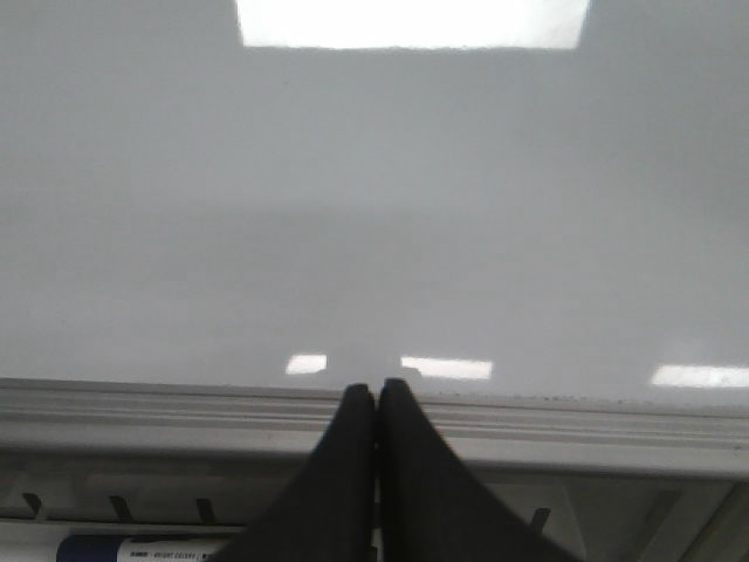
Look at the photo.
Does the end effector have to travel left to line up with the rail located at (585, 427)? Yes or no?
no
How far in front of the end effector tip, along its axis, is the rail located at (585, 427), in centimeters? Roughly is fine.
5 cm
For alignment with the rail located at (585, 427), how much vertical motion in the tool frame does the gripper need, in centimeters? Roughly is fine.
4 cm down
